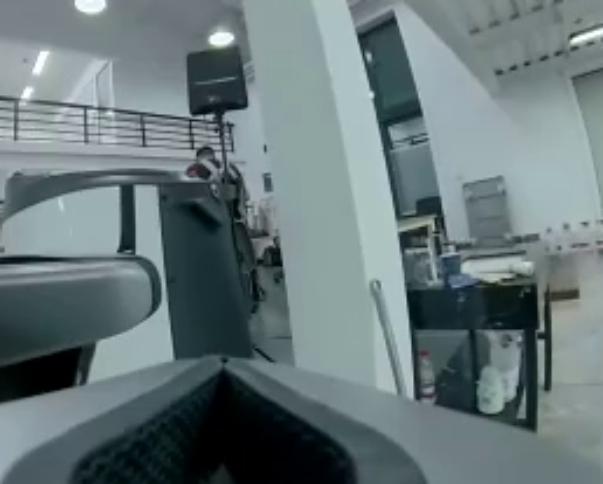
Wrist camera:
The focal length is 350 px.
Pixel column 10, row 344 is at a depth of 0.09 metres.
Measured point to point, pixel column 433, row 125 and the mop handle at pixel column 379, row 326 are 5.64 metres apart.
From where the picture was taken, the mop handle at pixel column 379, row 326 is about 0.82 metres away.
